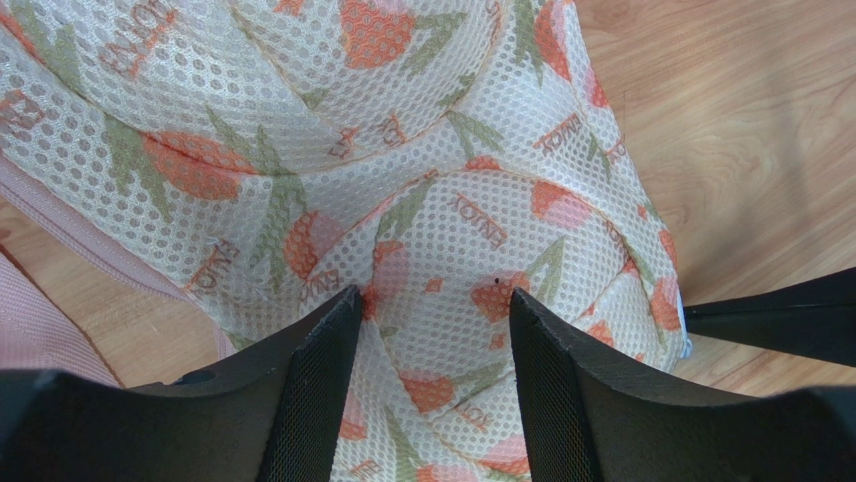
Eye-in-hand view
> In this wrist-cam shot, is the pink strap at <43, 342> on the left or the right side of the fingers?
left
